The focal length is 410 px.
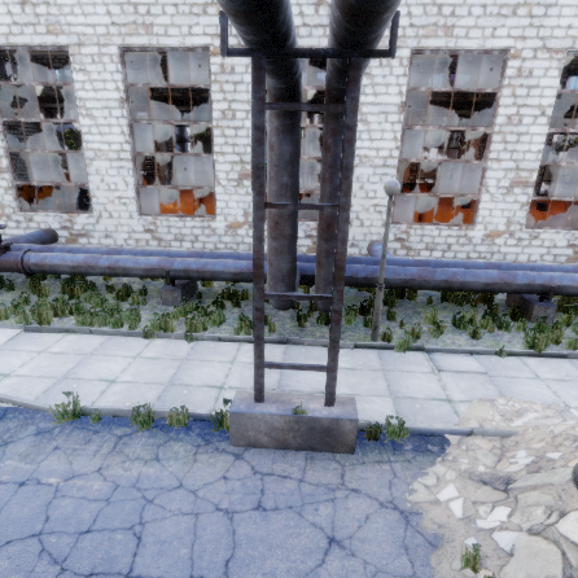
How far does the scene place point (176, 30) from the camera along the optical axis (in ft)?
44.8

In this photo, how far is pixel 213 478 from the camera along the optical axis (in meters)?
5.05

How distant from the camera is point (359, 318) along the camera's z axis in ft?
35.7

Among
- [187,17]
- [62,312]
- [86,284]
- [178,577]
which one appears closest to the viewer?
[178,577]

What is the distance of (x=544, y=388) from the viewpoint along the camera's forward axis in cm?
755

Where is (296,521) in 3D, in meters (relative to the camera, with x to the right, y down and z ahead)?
(0.08, 2.66, 4.43)

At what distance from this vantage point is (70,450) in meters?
5.51

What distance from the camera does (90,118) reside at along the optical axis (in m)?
14.5

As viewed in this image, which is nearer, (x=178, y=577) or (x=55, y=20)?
(x=178, y=577)

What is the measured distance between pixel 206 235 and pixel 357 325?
7396mm

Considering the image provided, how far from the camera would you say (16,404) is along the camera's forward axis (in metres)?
6.49

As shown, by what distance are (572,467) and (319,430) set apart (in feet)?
9.77

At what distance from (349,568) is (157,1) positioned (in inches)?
610

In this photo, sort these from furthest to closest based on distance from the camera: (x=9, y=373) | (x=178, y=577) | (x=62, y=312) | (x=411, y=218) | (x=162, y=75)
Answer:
(x=162, y=75), (x=411, y=218), (x=62, y=312), (x=9, y=373), (x=178, y=577)

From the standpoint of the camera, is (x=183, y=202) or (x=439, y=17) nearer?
(x=439, y=17)

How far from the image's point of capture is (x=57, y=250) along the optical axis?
12.3 metres

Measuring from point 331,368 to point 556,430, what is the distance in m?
3.19

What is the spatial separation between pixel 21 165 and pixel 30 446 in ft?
101

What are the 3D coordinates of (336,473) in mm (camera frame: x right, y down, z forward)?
(621, 2446, 5205)

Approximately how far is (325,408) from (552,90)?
13173mm

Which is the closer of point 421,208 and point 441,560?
point 441,560

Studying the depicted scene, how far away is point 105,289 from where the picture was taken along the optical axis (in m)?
12.7

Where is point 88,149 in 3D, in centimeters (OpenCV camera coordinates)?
(-685, -464, 1479)
